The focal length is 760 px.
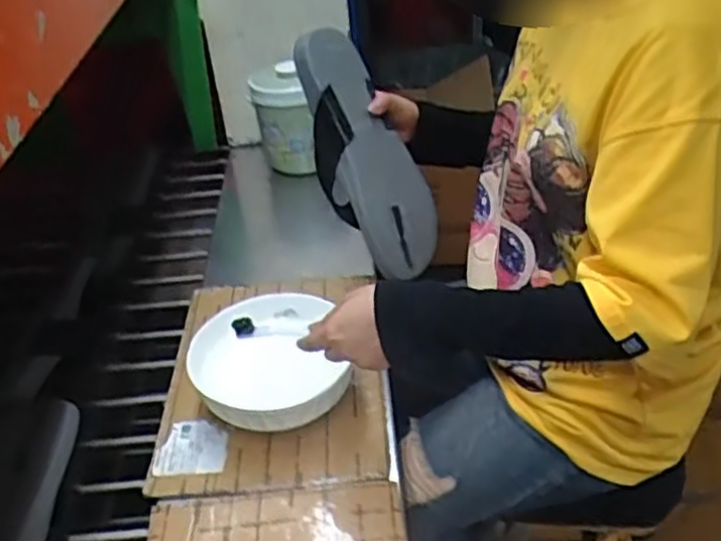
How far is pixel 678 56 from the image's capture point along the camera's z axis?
0.607m

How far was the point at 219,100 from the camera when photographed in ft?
4.688

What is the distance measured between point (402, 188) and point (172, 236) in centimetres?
53.1

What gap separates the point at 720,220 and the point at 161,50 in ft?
3.295

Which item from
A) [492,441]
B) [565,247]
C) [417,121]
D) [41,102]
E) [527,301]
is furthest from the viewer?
[417,121]

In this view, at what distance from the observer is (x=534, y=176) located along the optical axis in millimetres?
764

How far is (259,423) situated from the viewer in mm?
749

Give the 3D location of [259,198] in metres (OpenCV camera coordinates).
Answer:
(-0.183, -0.130, 1.378)

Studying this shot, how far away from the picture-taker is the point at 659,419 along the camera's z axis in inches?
33.11

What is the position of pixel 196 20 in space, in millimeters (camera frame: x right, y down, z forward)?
(-284, -433, 1315)

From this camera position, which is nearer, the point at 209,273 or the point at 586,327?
the point at 586,327

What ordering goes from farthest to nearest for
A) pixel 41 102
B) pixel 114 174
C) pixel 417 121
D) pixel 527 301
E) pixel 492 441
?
1. pixel 114 174
2. pixel 417 121
3. pixel 492 441
4. pixel 527 301
5. pixel 41 102

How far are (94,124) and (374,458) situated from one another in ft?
2.986

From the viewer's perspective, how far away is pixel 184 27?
4.333ft

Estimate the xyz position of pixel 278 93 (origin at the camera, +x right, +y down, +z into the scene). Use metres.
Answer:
(-0.126, -0.275, 1.174)

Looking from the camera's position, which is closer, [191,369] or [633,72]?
[633,72]

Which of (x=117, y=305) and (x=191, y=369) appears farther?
(x=117, y=305)

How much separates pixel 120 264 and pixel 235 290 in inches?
10.96

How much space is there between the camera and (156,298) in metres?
1.130

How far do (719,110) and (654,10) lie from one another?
9.6 cm

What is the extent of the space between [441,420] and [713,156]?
461mm

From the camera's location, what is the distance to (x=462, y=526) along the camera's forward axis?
2.922 feet

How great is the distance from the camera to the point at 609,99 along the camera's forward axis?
2.139 feet
